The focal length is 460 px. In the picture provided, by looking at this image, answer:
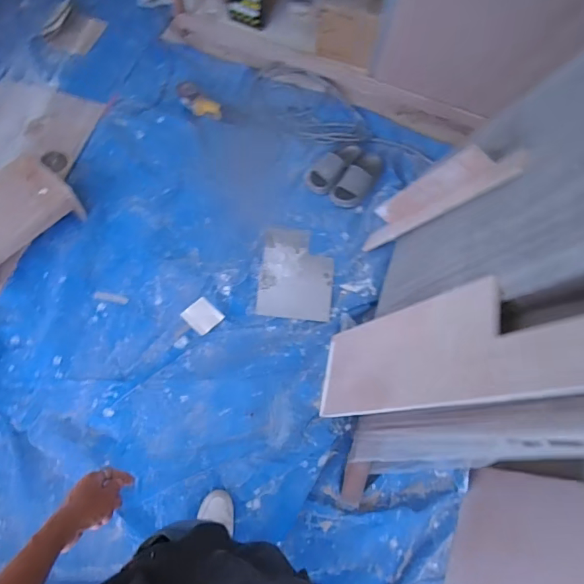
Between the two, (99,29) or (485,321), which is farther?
(99,29)

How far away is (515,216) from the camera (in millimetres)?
1015

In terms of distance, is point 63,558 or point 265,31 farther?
point 265,31

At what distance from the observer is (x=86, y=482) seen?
61.9cm

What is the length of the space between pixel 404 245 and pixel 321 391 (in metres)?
0.54

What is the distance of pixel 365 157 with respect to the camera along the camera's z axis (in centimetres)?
180.7

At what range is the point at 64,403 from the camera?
4.590 ft

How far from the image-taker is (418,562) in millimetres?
1305

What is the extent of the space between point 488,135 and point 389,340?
642mm

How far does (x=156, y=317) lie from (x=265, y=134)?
866 millimetres

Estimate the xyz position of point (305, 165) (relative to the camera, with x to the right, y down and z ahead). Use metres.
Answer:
(0.051, -0.494, 1.798)

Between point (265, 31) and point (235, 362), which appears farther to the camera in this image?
point (265, 31)

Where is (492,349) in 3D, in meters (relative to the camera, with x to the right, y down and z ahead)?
(0.414, 0.119, 0.949)

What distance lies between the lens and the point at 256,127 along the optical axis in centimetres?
187.4

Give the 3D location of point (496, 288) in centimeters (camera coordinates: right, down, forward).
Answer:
(44.1, -0.7, 99.1)

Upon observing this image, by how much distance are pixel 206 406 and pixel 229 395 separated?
0.08m

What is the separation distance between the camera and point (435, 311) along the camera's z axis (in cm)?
112.7

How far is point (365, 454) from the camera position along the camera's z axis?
1.33 metres

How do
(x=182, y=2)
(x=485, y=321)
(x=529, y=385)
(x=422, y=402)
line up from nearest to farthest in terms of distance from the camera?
1. (x=529, y=385)
2. (x=485, y=321)
3. (x=422, y=402)
4. (x=182, y=2)

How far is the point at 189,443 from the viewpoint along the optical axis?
4.529ft

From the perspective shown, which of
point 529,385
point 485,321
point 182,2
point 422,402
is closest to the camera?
point 529,385

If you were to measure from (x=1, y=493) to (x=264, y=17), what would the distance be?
210.5cm

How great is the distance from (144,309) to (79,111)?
0.98 meters
